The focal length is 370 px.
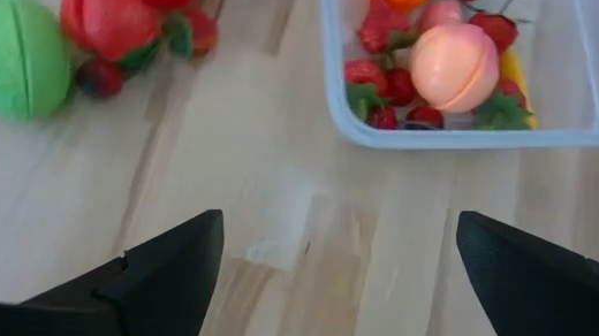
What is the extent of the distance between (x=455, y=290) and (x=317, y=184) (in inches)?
4.27

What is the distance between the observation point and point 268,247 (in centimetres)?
22.1

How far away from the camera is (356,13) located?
0.843 ft

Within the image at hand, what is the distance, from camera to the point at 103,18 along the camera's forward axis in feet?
0.643

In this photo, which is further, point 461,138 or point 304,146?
point 304,146

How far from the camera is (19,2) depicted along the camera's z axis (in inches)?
7.45

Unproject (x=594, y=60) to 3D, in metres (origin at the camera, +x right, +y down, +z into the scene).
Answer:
(0.226, -0.082, 0.275)

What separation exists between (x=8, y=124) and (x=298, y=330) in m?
0.204

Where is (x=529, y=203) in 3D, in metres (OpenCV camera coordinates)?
(0.155, 0.024, 0.247)

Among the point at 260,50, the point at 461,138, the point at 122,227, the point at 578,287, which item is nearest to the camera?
the point at 578,287

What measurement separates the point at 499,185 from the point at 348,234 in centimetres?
11.0

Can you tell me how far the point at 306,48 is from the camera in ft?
0.813

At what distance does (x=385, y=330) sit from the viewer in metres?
0.220

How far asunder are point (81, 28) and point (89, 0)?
1.5cm

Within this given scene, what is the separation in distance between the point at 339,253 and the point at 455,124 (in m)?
0.113

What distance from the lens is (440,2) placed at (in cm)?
23.8

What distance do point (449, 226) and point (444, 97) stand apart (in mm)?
83

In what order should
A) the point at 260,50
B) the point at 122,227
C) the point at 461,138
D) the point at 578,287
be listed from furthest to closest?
1. the point at 260,50
2. the point at 122,227
3. the point at 461,138
4. the point at 578,287

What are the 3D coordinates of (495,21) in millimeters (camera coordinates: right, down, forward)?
(125, -93, 231)

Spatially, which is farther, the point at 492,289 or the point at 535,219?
the point at 535,219

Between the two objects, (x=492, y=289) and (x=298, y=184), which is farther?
(x=298, y=184)

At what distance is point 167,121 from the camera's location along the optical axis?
0.746 ft

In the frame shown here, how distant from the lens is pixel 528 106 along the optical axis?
0.857 ft
